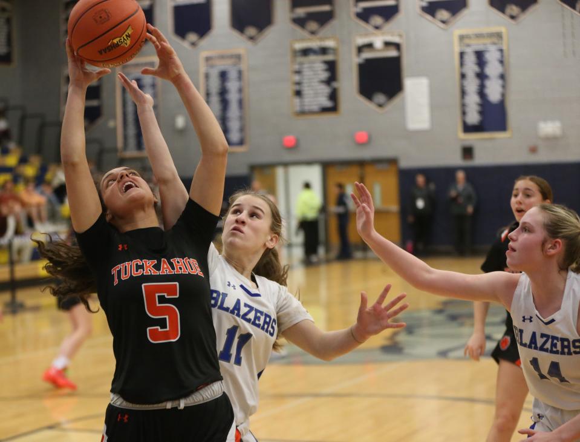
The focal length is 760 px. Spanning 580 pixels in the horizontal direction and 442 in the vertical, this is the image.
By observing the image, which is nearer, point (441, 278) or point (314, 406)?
point (441, 278)

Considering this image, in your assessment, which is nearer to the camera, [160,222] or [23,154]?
[160,222]

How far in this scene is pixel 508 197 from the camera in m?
14.8

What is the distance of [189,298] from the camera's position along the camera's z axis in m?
2.27

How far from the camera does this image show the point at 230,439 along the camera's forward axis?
231cm

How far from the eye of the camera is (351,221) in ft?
54.0

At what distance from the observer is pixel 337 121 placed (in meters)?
15.9

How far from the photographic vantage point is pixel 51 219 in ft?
46.0

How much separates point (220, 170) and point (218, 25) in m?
13.7

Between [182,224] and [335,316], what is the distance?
6384 mm

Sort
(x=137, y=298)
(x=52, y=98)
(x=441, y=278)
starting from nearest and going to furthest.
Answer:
(x=137, y=298) → (x=441, y=278) → (x=52, y=98)

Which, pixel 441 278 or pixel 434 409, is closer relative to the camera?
pixel 441 278

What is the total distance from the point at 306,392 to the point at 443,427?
4.38 feet

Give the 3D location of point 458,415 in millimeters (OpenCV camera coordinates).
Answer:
(1110, 1275, 5016)

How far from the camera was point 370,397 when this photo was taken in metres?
5.57

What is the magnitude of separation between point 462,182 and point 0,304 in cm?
872

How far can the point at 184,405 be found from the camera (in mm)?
2217

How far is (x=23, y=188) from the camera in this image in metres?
14.8

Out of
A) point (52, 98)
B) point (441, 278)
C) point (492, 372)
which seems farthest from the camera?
point (52, 98)

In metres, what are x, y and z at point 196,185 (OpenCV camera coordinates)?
(-0.30, -0.11, 2.44)

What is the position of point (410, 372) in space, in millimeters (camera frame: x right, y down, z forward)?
(1001, 1248, 6309)

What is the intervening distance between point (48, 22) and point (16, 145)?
2.88 m

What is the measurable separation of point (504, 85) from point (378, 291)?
470cm
